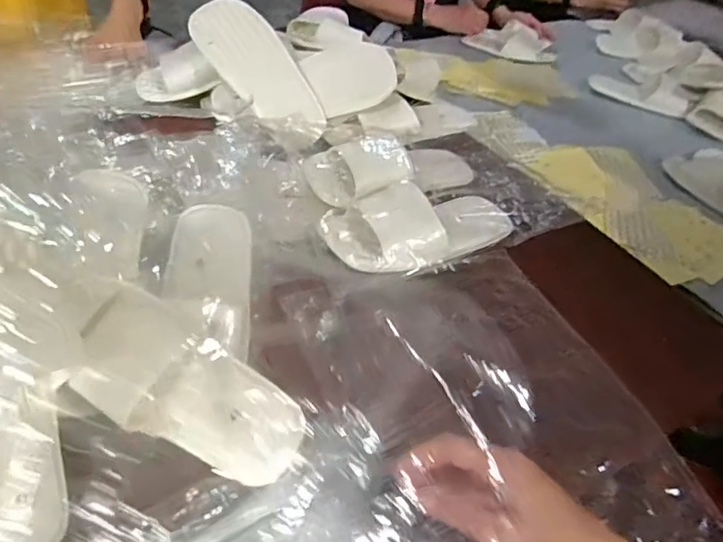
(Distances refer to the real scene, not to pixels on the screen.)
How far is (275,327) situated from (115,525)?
22.2cm

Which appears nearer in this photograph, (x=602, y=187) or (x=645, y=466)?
(x=645, y=466)

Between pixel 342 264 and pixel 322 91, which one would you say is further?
pixel 322 91

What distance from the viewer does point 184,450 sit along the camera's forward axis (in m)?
0.45

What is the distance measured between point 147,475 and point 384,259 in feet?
1.07

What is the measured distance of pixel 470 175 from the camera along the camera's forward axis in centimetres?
81.0

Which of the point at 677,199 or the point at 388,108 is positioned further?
the point at 677,199

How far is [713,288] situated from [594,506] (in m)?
0.57

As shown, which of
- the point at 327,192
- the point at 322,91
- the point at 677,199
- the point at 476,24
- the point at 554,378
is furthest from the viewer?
the point at 476,24

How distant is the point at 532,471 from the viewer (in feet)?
1.19

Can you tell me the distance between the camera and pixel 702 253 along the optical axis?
0.96 metres

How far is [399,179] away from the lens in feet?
2.26

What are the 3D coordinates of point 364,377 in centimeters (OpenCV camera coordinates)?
(0.1, 10.6, 56.4)

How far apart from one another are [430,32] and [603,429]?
132.0 cm

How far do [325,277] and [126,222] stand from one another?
0.697ft

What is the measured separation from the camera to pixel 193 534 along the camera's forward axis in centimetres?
44.3

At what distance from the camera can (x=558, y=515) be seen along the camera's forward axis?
350 millimetres

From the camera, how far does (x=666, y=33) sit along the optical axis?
5.502 ft

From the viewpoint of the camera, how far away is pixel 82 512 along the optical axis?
412 mm

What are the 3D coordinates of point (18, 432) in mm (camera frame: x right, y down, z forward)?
(-252, 119, 390)

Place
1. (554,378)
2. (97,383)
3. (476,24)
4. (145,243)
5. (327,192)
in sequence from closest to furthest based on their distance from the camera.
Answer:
1. (97,383)
2. (145,243)
3. (554,378)
4. (327,192)
5. (476,24)

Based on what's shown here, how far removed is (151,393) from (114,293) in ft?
0.29

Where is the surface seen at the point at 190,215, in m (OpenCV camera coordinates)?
(-0.175, -0.057, 0.551)
